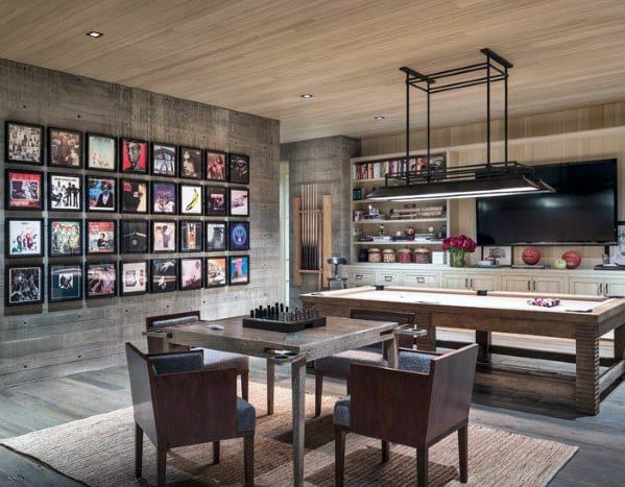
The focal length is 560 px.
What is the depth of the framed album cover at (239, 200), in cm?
710.9
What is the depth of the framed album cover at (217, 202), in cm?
682.4
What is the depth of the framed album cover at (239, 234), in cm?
710.9
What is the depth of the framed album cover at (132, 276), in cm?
597.3
